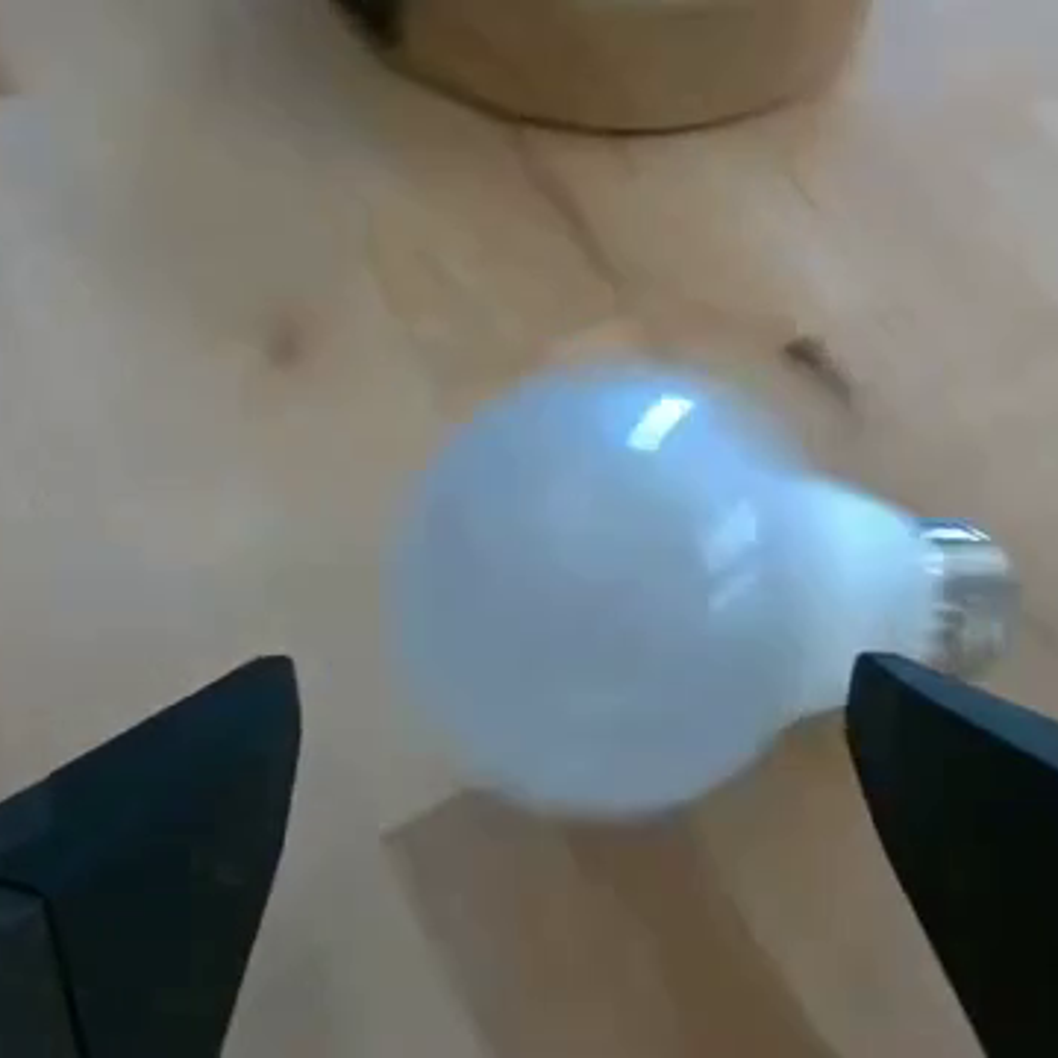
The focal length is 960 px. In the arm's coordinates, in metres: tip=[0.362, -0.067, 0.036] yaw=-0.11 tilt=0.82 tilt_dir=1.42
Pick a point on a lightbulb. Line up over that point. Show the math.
Lightbulb: at (636, 636)
Going straight down, the gripper lands at: (564, 740)
Offset right in the image ≈ 0.009 m
Offset up in the image ≈ 0.012 m
Image right, in the arm's axes = (cos(yaw), sin(yaw)) = (cos(-0.11), sin(-0.11)) = (0.994, -0.110)
Image up, in the arm's axes = (-sin(yaw), cos(yaw)) = (0.110, 0.994)
Move = offset right × image right + offset up × image up = 0.009 × (0.994, -0.110) + 0.012 × (0.110, 0.994) = (0.010, 0.011) m
Goal = tip + move = (0.362, -0.067) + (0.010, 0.011) = (0.372, -0.056) m
Length of the move = √(0.010² + 0.011²) = 0.015 m
Lined up to begin with (within 0.02 m)? 0.015 < 0.02, so yes
